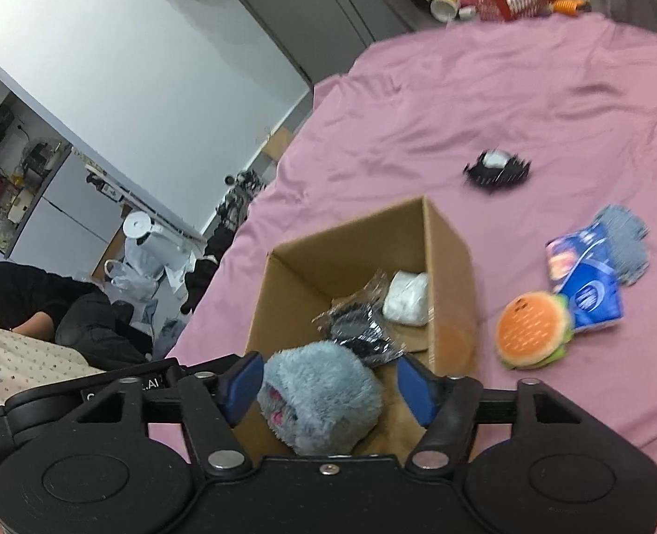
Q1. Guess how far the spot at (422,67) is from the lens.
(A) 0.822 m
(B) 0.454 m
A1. B

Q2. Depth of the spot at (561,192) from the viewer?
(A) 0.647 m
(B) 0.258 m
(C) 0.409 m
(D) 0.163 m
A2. B

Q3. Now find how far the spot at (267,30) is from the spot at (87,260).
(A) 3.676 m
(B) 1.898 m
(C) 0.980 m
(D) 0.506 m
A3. B

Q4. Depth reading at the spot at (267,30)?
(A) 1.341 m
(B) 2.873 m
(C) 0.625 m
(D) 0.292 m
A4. A

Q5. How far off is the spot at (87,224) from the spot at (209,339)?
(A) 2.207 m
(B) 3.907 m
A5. A

